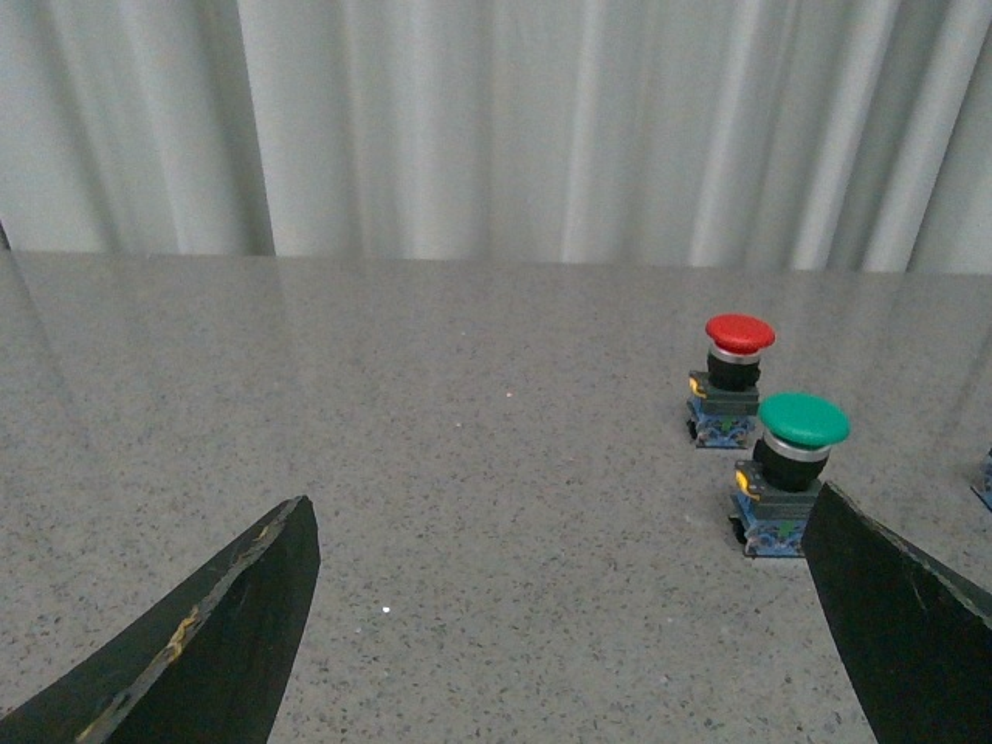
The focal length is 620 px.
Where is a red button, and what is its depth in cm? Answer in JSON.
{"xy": [738, 334], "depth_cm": 34.7}
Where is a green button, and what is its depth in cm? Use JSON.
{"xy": [803, 419], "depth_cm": 27.4}
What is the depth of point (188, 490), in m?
0.340
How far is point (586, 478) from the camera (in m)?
0.353
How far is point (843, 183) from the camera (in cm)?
63.7
